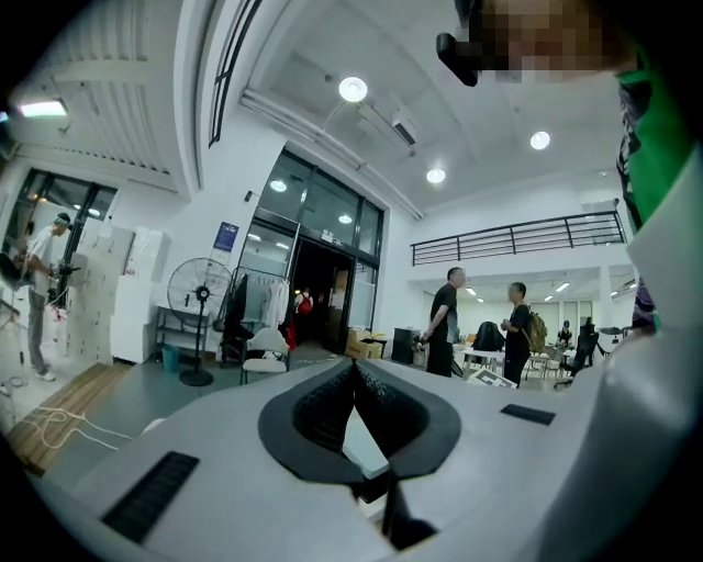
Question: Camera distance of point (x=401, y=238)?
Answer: Approximately 572.4 centimeters.

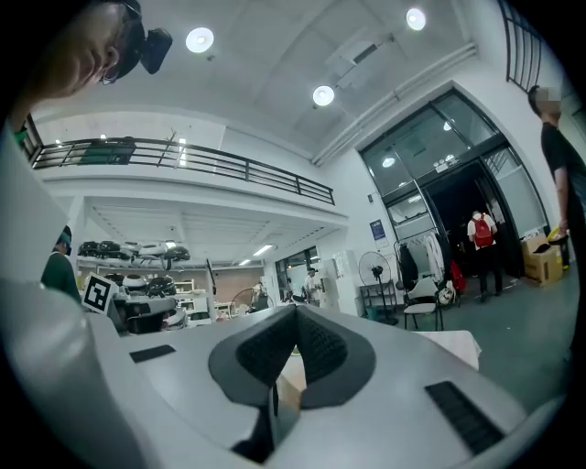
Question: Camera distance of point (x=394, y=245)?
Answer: Approximately 284.8 centimeters.

